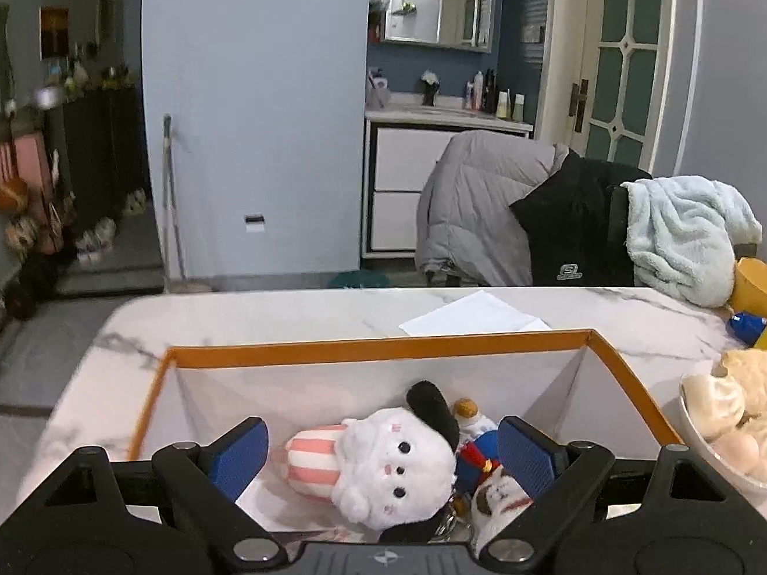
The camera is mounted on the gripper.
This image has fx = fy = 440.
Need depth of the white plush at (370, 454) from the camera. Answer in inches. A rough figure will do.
10 inches

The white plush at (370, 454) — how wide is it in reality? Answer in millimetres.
70 millimetres

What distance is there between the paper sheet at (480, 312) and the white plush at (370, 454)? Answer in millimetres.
312 millimetres

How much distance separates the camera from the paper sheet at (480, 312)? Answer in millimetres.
522 millimetres

